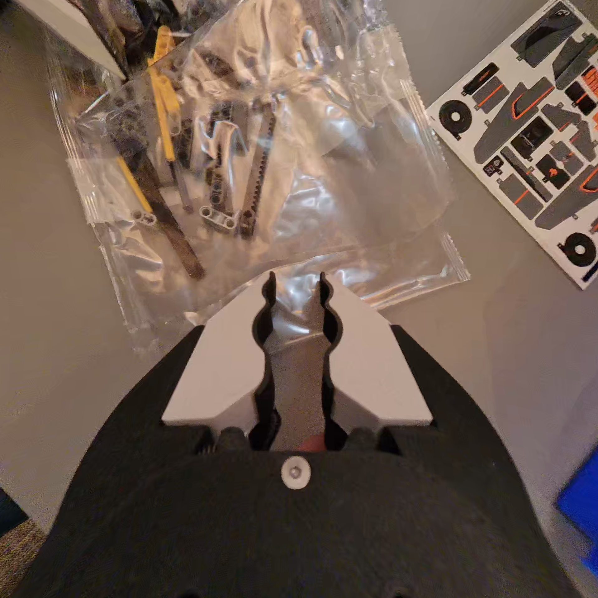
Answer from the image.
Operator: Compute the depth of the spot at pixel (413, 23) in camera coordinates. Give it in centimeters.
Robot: ~17.4 centimetres
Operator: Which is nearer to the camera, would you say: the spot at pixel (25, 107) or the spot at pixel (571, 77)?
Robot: the spot at pixel (25, 107)
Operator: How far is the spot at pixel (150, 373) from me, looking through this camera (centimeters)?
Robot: ~7.4 centimetres
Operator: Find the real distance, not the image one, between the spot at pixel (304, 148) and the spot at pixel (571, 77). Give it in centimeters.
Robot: ~20.1 centimetres
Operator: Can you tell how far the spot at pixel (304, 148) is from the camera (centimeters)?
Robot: ~16.2 centimetres
